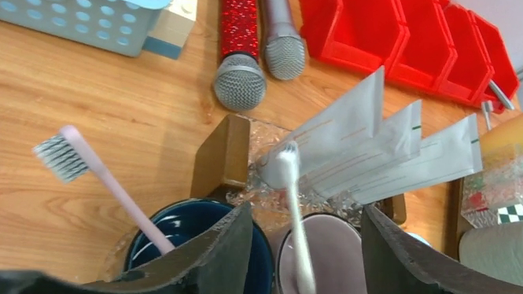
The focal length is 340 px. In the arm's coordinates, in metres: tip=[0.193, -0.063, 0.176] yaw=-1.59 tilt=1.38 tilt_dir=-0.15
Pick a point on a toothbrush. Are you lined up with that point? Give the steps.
Toothbrush: pixel (66, 153)
Where the gripper would land, going straight down: (191, 268)
Gap right in the image ≈ -0.092 m
Gap up in the image ≈ 0.015 m
Image right, in the arm's axes = (cos(yaw), sin(yaw)) = (cos(-1.59), sin(-1.59)) = (-0.019, -1.000)
Image up, in the arm's axes = (-sin(yaw), cos(yaw)) = (1.000, -0.019)
Move = gap right · image right + gap up · image up = -0.092 · (-0.019, -1.000) + 0.015 · (1.000, -0.019) = (0.017, 0.092) m
Target = tip + move = (0.193, -0.063) + (0.017, 0.092) = (0.210, 0.029) m
Distance to move = √(0.017² + 0.092²) = 0.094 m
Lined up (within 0.02 m)? 0.094 ≥ 0.02, so no
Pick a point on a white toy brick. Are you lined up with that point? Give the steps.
White toy brick: pixel (172, 29)
Where the gripper would land, going straight down: (191, 268)
Gap right in the image ≈ -0.060 m
Gap up in the image ≈ 0.192 m
Image right, in the arm's axes = (cos(yaw), sin(yaw)) = (cos(-1.59), sin(-1.59)) = (-0.019, -1.000)
Image up, in the arm's axes = (-sin(yaw), cos(yaw)) = (1.000, -0.019)
Move = gap right · image right + gap up · image up = -0.060 · (-0.019, -1.000) + 0.192 · (1.000, -0.019) = (0.193, 0.056) m
Target = tip + move = (0.193, -0.063) + (0.193, 0.056) = (0.386, -0.007) m
Distance to move = √(0.193² + 0.056²) = 0.201 m
Lined up (within 0.02 m)? 0.201 ≥ 0.02, so no
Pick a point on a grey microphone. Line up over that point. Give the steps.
Grey microphone: pixel (285, 51)
Where the gripper would land, going straight down: (191, 268)
Gap right in the image ≈ 0.054 m
Gap up in the image ≈ 0.229 m
Image right, in the arm's axes = (cos(yaw), sin(yaw)) = (cos(-1.59), sin(-1.59)) = (-0.019, -1.000)
Image up, in the arm's axes = (-sin(yaw), cos(yaw)) = (1.000, -0.019)
Move = gap right · image right + gap up · image up = 0.054 · (-0.019, -1.000) + 0.229 · (1.000, -0.019) = (0.228, -0.058) m
Target = tip + move = (0.193, -0.063) + (0.228, -0.058) = (0.421, -0.121) m
Distance to move = √(0.228² + (-0.058)²) = 0.235 m
Already lined up (within 0.02 m)? 0.235 ≥ 0.02, so no
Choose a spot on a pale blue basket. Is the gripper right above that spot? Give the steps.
Pale blue basket: pixel (101, 13)
Where the gripper would land, going straight down: (191, 268)
Gap right in the image ≈ -0.109 m
Gap up in the image ≈ 0.163 m
Image right, in the arm's axes = (cos(yaw), sin(yaw)) = (cos(-1.59), sin(-1.59)) = (-0.019, -1.000)
Image up, in the arm's axes = (-sin(yaw), cos(yaw)) = (1.000, -0.019)
Move = gap right · image right + gap up · image up = -0.109 · (-0.019, -1.000) + 0.163 · (1.000, -0.019) = (0.165, 0.106) m
Target = tip + move = (0.193, -0.063) + (0.165, 0.106) = (0.358, 0.043) m
Distance to move = √(0.165² + 0.106²) = 0.196 m
Lined up (within 0.02 m)? 0.196 ≥ 0.02, so no
